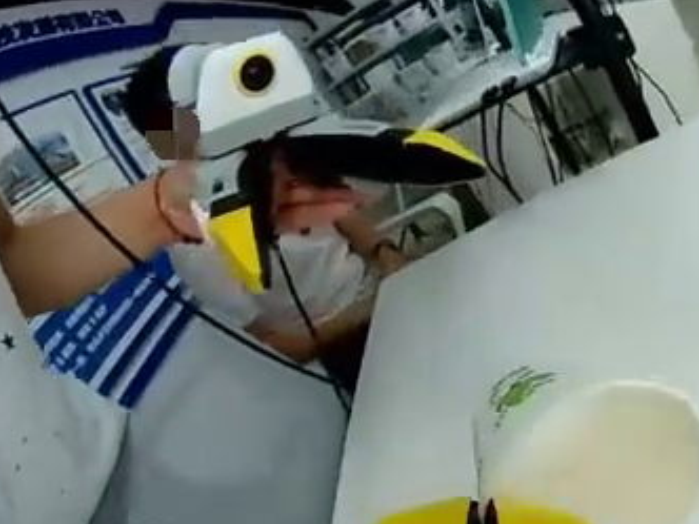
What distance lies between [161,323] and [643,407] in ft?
6.058

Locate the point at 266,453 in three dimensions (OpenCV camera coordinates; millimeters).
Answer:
(-77, 155, 343)

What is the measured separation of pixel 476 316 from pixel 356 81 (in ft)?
14.933

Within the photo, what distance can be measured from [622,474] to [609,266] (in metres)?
0.274

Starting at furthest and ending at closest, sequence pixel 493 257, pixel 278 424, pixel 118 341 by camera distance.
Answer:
pixel 118 341, pixel 493 257, pixel 278 424

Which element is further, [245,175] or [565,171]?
[565,171]

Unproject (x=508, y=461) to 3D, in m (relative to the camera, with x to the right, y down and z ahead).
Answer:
(0.036, 0.048, 0.093)

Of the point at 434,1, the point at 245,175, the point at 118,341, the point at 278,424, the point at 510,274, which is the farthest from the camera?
the point at 434,1

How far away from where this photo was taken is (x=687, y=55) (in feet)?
4.385

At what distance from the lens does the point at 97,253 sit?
355mm

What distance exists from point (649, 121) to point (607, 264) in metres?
0.348

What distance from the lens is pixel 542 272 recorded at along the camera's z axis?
1.216 feet

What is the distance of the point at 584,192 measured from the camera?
437 millimetres

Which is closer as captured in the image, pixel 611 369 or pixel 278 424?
pixel 611 369

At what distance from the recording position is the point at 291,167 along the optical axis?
0.942 ft

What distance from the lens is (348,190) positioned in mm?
278

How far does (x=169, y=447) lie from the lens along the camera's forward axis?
12.36 inches

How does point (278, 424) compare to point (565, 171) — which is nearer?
point (278, 424)

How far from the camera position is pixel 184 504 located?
0.941 ft

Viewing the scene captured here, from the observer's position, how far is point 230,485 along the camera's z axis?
31.1 cm

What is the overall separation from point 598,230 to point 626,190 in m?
0.069

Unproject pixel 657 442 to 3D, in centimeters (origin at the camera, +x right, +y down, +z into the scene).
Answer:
(7.5, 4.6, 8.4)
